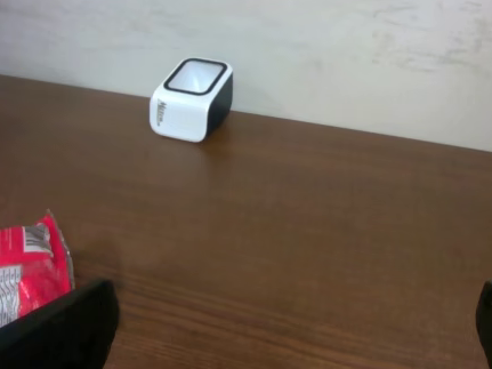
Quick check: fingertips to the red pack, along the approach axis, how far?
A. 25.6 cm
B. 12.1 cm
B. 12.1 cm
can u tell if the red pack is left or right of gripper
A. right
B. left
B. left
